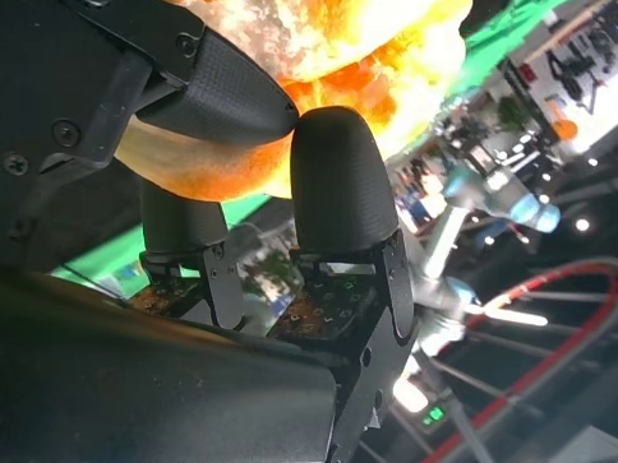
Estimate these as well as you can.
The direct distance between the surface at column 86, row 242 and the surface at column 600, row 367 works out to 428.1 centimetres.
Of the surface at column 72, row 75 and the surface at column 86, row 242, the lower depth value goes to the surface at column 72, row 75.
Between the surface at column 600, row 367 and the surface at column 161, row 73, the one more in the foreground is the surface at column 161, row 73.
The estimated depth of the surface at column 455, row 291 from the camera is 169.6 centimetres.
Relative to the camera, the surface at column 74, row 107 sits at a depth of 6.9 centimetres.
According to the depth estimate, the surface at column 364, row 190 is 10.7 centimetres from the camera.
